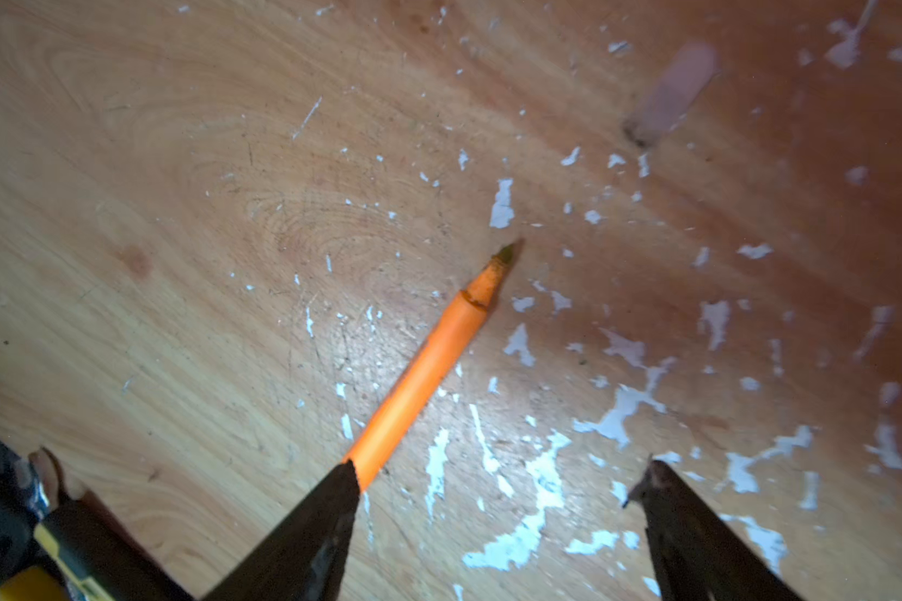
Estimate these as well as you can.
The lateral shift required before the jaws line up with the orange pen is 1.3 cm to the left.
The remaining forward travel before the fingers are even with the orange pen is 6.0 cm.
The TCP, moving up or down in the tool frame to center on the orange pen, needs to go 0.7 cm up.
